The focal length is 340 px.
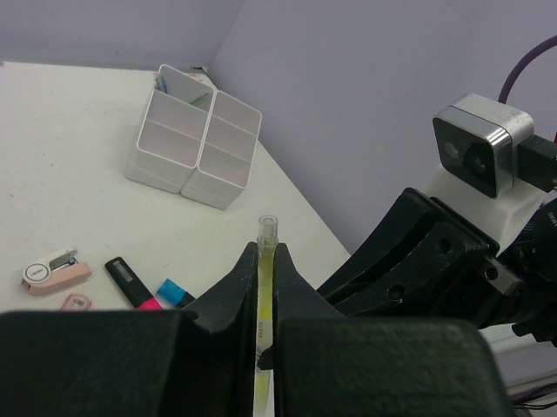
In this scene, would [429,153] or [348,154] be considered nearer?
[429,153]

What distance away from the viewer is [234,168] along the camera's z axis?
597 mm

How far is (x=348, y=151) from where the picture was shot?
2.522 feet

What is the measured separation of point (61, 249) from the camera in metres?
0.397

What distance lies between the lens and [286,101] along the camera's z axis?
826 millimetres

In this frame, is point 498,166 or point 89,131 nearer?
point 498,166

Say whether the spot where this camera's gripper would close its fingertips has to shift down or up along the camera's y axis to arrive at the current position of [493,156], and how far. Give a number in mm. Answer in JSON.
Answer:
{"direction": "up", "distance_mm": 49}

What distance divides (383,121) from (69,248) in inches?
23.78

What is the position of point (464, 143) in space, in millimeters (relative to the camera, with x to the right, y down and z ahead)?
(88, -33, 164)

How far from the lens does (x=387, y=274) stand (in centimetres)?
18.1

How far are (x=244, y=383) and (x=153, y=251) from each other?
472 mm

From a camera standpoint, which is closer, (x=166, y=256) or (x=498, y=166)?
(x=498, y=166)

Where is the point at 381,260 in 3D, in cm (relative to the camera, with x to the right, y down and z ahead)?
(5.4, 2.7, 18.8)

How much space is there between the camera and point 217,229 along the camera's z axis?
1.939 feet

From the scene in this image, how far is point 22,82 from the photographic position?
1.748ft

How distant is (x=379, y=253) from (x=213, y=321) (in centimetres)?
13.7

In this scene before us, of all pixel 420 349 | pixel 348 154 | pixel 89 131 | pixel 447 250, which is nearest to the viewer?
pixel 420 349

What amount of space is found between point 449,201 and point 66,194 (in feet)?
1.588

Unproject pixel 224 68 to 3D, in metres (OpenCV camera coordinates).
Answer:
(-0.161, -0.385, 0.910)

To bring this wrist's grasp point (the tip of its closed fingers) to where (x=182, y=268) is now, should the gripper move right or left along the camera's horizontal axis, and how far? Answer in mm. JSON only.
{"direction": "left", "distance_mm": 143}

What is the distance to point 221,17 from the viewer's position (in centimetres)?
81.6

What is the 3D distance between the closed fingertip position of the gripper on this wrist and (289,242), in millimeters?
533

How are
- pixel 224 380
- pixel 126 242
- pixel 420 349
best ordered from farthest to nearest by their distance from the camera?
pixel 126 242
pixel 224 380
pixel 420 349

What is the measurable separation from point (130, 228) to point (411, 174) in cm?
54.0

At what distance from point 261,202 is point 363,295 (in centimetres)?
53.7

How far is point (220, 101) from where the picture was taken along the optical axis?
601mm

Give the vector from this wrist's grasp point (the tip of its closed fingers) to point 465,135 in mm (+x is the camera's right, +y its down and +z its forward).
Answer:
(95, -61, 12)
